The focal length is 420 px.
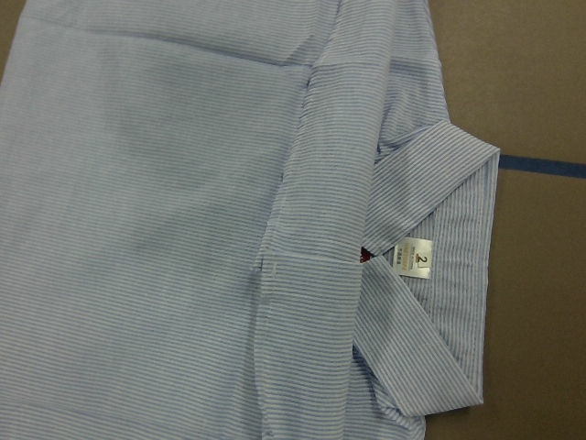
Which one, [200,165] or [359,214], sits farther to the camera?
[200,165]

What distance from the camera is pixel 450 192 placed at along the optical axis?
286mm

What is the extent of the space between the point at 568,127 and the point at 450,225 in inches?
4.20

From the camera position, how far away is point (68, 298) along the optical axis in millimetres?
290

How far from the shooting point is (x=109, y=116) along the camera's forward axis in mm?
316

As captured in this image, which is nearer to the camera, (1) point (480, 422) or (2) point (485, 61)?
(1) point (480, 422)

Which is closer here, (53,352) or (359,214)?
(359,214)

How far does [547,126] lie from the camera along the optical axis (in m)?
0.290

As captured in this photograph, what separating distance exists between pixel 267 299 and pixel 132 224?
0.112 metres

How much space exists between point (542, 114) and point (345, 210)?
158 millimetres

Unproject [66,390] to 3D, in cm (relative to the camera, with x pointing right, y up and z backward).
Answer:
(-15.1, -11.4, -28.1)

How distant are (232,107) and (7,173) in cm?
17.5

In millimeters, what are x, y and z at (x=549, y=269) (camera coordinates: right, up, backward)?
(165, -33, -273)

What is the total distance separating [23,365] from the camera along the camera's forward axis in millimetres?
285

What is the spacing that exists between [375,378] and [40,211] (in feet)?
0.854

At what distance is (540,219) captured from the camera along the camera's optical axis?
0.917 feet

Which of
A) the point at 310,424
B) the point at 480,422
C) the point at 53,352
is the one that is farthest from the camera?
the point at 53,352

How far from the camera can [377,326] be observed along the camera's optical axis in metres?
0.269

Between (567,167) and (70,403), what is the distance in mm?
367

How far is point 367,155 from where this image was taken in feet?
0.884

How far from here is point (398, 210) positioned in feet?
0.942

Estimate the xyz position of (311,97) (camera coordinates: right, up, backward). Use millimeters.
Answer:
(12, 84, -295)

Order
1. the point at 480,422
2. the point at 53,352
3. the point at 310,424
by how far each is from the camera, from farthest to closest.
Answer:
the point at 53,352 > the point at 480,422 > the point at 310,424
